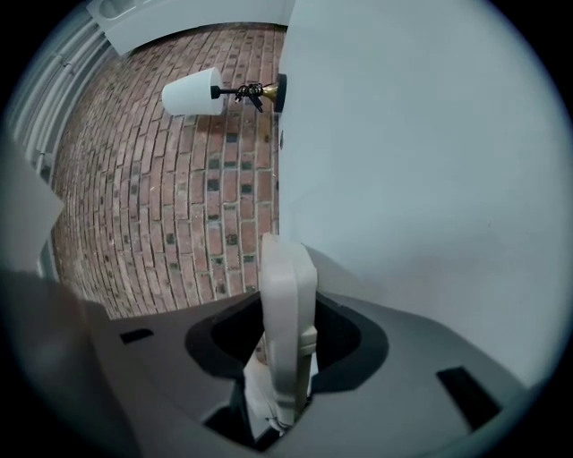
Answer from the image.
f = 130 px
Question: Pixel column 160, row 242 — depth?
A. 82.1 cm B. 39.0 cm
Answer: B

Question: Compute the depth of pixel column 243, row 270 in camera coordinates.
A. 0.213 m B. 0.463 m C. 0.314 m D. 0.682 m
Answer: B

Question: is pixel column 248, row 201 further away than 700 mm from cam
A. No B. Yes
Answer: A

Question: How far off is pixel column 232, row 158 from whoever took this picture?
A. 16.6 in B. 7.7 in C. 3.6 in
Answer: A

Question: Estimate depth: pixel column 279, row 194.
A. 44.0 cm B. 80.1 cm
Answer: A

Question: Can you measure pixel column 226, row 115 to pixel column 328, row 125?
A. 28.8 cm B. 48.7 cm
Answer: B

